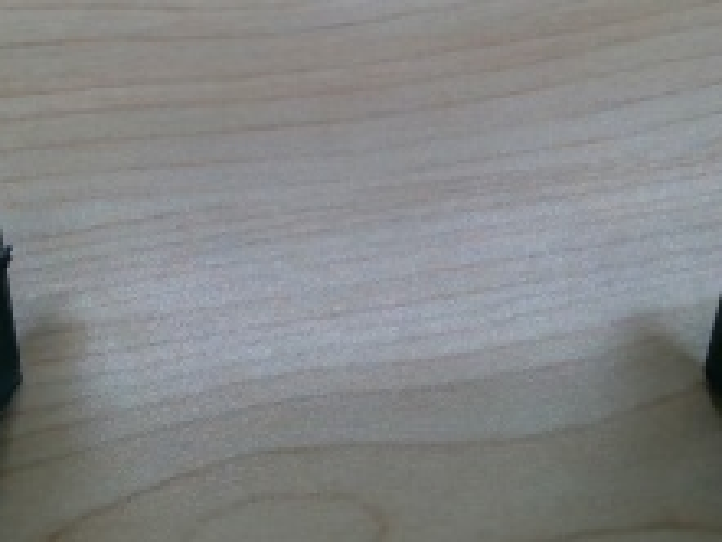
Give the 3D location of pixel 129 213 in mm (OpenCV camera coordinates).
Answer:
(-36, -9, 106)

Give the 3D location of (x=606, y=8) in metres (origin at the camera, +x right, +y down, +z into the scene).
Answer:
(0.044, -0.048, 0.130)

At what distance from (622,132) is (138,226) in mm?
80

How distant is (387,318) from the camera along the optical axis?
4.09 inches

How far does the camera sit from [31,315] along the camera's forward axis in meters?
0.10

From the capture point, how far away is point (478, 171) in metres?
0.12

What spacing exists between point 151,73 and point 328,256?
0.148 feet

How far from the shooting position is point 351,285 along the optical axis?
0.346 feet

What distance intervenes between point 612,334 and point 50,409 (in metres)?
0.08

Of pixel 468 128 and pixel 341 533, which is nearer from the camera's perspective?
pixel 341 533

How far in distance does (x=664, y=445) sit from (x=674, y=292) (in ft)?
0.07

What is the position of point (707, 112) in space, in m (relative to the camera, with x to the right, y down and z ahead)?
(0.057, -0.027, 0.123)

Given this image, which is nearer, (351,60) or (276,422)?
(276,422)

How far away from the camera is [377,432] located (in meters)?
0.10

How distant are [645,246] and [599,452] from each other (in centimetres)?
3.3

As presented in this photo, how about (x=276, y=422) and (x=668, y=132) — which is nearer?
(x=276, y=422)

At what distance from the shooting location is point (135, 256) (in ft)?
0.34

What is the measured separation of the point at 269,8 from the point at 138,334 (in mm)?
64

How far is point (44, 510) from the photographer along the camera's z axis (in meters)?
0.09

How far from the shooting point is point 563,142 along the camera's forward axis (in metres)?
0.12

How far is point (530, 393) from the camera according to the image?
0.332 feet
